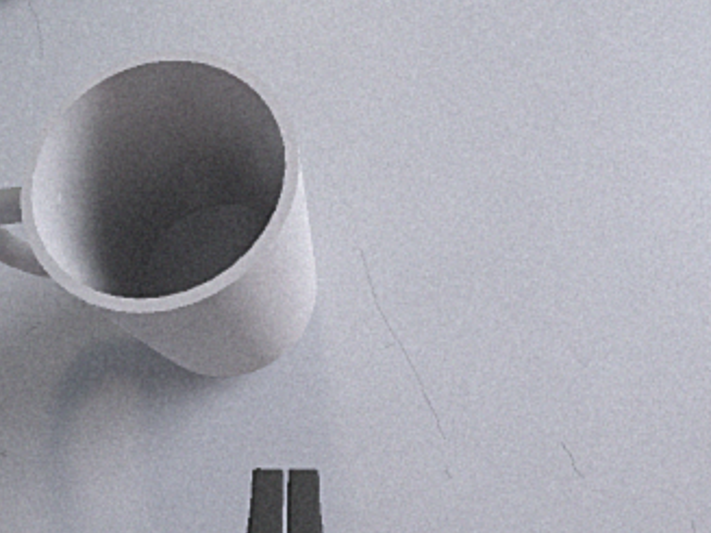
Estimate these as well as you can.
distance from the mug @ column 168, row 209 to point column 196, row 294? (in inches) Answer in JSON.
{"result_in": 4.0}
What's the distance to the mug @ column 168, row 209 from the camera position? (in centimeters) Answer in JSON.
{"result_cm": 22.8}
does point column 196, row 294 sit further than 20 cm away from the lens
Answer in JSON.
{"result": false}
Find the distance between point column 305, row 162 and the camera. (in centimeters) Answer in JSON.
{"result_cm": 25.3}
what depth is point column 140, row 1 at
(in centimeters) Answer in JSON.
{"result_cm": 27.7}
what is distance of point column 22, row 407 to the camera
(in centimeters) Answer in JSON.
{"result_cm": 22.2}
